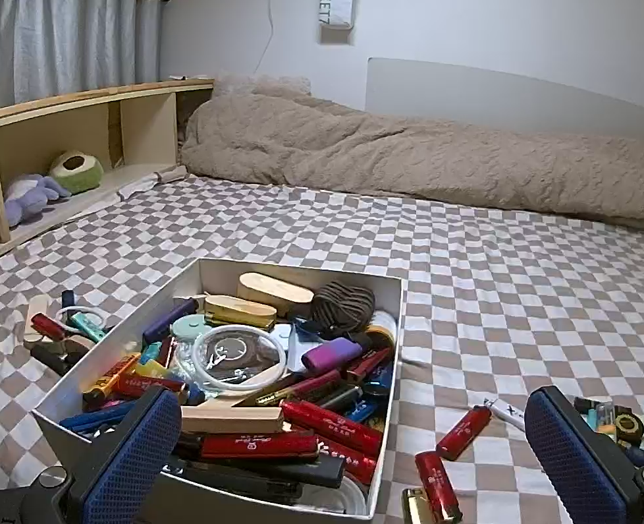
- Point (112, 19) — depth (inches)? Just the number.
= 44.7
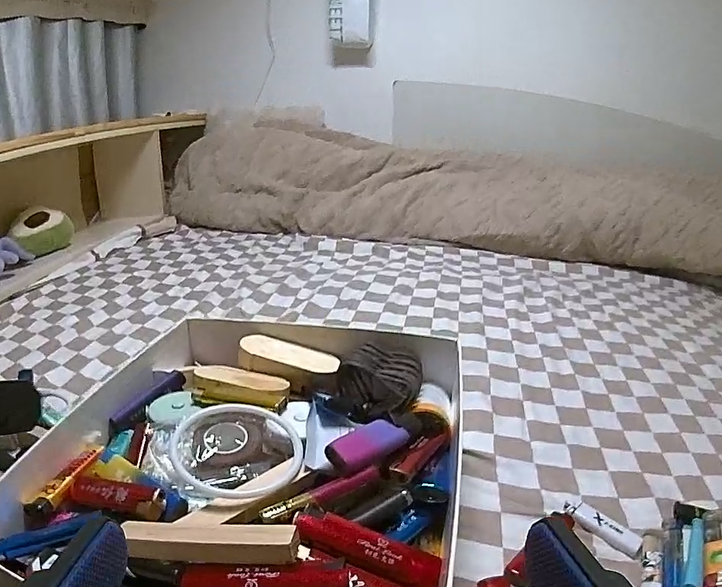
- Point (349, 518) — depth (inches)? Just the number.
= 9.3
